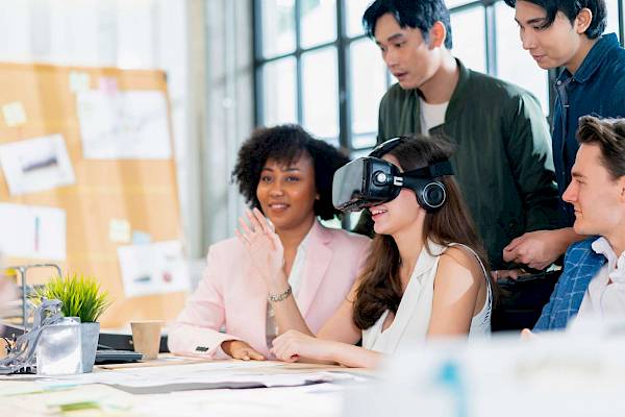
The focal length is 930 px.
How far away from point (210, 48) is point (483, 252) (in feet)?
13.3

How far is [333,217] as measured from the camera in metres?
3.27

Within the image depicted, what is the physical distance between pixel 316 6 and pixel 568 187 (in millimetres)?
3436

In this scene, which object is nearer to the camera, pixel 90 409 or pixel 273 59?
pixel 90 409

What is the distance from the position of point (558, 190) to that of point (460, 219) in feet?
1.40

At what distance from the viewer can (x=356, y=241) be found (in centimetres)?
313

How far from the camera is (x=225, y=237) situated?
20.2 feet

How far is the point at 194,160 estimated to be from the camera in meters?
6.21

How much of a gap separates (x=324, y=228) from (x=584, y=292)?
1099 mm

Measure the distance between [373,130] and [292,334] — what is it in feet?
9.80

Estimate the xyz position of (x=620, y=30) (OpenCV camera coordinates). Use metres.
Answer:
(1.17, -0.68, 3.54)

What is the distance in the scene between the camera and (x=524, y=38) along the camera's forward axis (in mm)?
2656

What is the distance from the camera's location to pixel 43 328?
2223mm

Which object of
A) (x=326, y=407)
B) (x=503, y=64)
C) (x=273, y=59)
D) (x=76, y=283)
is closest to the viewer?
(x=326, y=407)

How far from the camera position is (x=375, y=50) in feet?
17.0

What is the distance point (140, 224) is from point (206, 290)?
8.13 ft

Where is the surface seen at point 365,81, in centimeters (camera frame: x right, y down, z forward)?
(30, -72, 530)

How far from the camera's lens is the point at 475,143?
304 cm

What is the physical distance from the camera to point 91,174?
5441 mm

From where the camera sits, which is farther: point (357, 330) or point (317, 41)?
point (317, 41)

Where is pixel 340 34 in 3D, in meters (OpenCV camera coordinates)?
(0.16, -1.01, 5.42)

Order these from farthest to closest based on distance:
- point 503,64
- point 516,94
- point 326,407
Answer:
point 503,64, point 516,94, point 326,407

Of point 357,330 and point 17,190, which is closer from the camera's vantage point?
point 357,330
